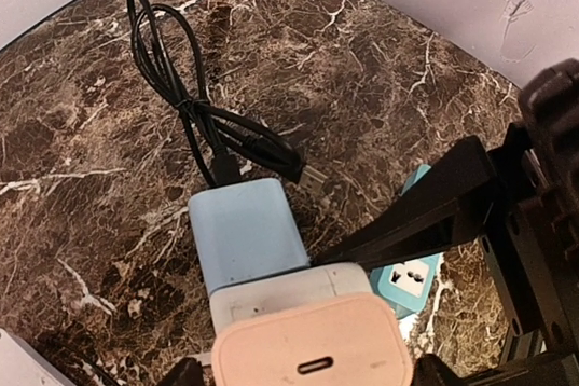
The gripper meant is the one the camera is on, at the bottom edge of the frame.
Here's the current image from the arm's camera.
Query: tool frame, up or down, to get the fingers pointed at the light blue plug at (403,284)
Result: Down
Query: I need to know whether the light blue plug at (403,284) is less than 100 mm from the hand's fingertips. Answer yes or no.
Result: No
